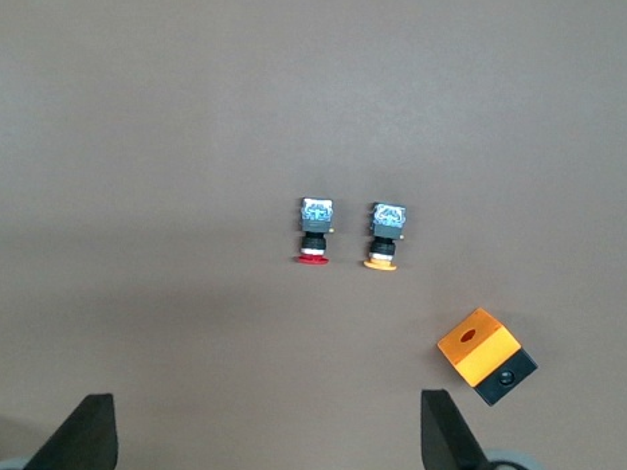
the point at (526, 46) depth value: 23.8 in
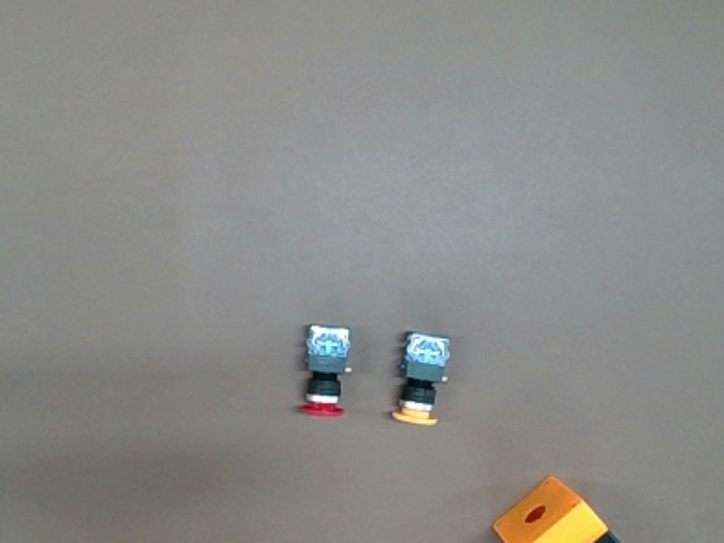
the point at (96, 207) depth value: 23.8 in
